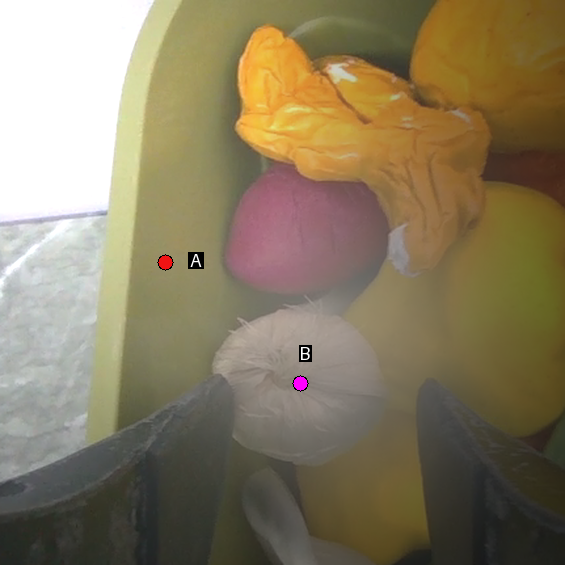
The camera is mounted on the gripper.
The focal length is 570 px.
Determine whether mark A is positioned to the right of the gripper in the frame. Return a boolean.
False
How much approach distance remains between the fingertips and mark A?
1.7 cm.
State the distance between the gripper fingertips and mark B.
0.6 cm.
